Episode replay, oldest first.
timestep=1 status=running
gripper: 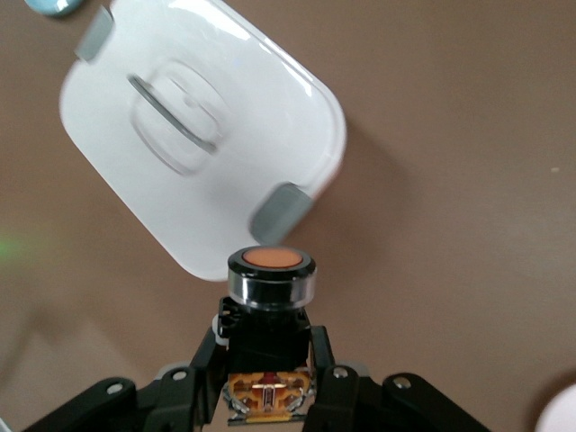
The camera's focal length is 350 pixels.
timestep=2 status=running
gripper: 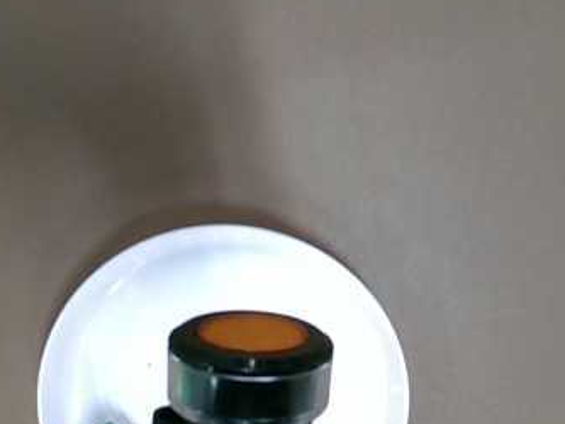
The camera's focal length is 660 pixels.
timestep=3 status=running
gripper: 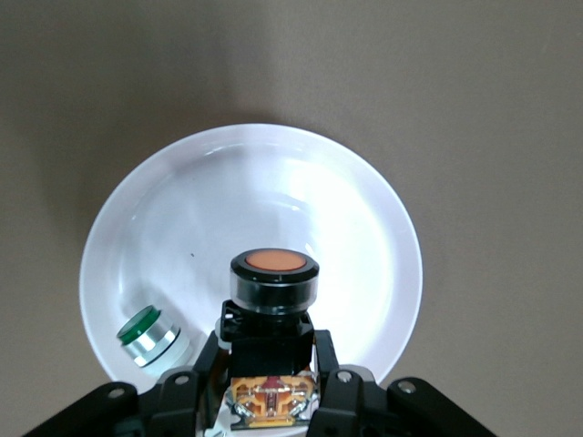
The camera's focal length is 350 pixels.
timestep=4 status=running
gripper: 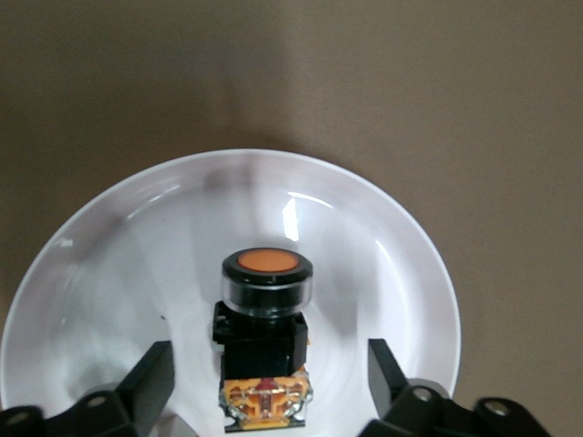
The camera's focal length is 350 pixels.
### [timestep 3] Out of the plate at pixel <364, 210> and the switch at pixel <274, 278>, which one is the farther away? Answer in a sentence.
The plate is further away.

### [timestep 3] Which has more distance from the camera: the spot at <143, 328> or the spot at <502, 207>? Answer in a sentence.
I'd go with the spot at <502, 207>.

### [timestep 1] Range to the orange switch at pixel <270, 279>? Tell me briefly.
Close to 12.3 centimetres.

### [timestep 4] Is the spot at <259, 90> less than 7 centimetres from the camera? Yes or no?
no

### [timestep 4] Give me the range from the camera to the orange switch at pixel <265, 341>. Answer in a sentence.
It's 12.9 centimetres away.

